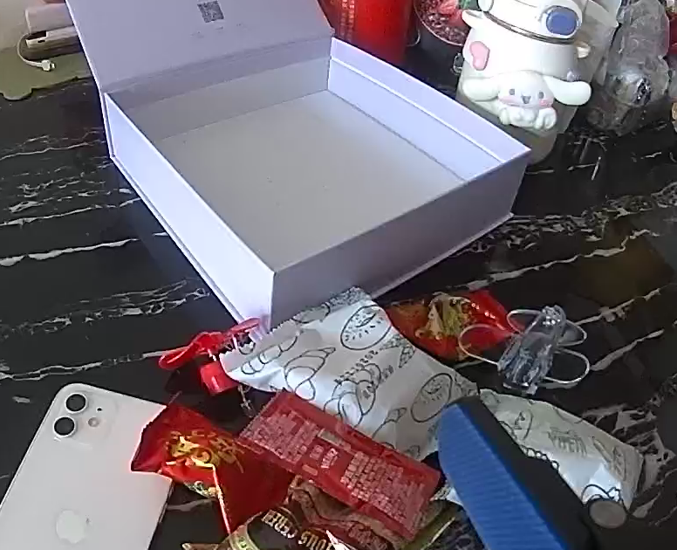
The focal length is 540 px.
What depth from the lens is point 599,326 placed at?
0.327m

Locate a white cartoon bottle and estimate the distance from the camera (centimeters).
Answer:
(524, 44), 36.0 centimeters

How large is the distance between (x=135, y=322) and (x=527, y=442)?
0.691 feet

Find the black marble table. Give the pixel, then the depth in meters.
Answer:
[624,245], 0.390 meters

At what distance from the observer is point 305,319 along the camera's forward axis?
0.846 feet

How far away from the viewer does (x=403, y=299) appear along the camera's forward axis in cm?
32.0

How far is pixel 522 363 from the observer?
0.262m

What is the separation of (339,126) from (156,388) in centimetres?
28.2

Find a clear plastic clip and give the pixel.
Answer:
(534,349)

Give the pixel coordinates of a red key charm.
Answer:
[210,359]

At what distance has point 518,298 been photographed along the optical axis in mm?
336

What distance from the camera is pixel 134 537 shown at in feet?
0.638

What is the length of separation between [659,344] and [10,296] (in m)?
0.425

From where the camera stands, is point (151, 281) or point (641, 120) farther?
point (641, 120)

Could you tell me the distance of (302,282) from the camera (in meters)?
0.260

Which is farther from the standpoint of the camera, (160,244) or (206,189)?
(206,189)

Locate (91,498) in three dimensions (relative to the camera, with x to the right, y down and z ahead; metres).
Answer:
(-0.102, 0.100, 0.202)

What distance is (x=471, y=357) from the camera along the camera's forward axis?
297mm

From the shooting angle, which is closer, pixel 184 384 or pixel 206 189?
pixel 184 384

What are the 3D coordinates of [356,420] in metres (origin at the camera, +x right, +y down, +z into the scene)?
(0.009, 0.059, 0.214)

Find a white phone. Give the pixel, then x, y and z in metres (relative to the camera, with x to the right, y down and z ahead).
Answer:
(62, 536), at (-0.110, 0.115, 0.186)

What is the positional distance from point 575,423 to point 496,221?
19.2 centimetres
